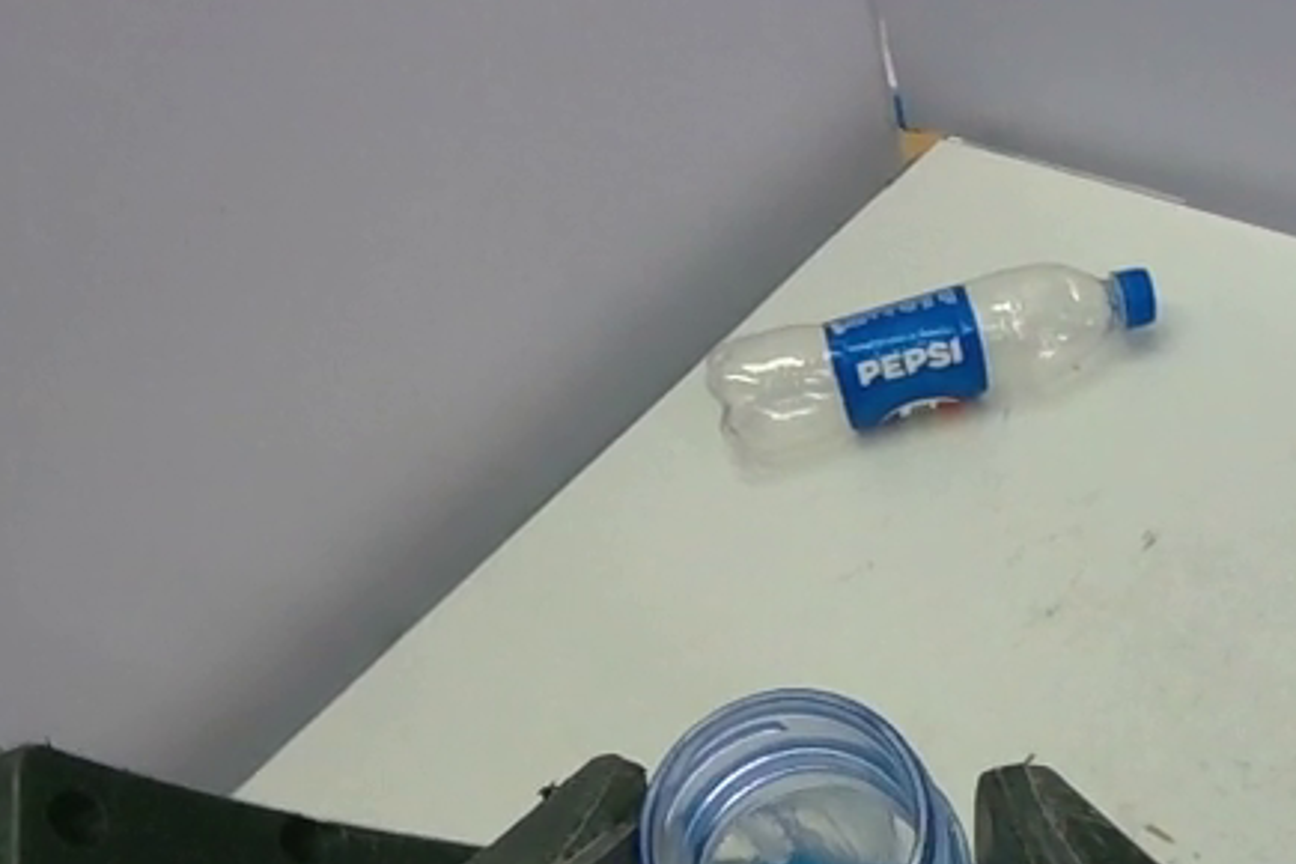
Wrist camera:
Input: The bottle at (x=811, y=382) is how far from the label at (x=910, y=347)?
Output: It comes to 0.058 metres.
Input: will need to grip the bottle at (x=811, y=382), how wide is it
Output: Something like 0.059 metres.
Input: What is the longest dimension of the bottle at (x=811, y=382)?
Output: close to 0.231 metres
Input: What gripper opening do I need for the label?
Output: Around 0.074 metres, I'd say.
Input: Find the distance between the label and the camera.
Output: Maybe 0.656 metres.
